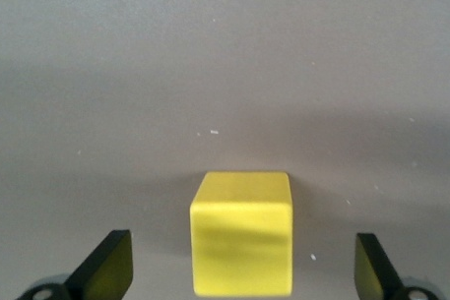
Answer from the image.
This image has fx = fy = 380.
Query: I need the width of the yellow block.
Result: around 50 mm
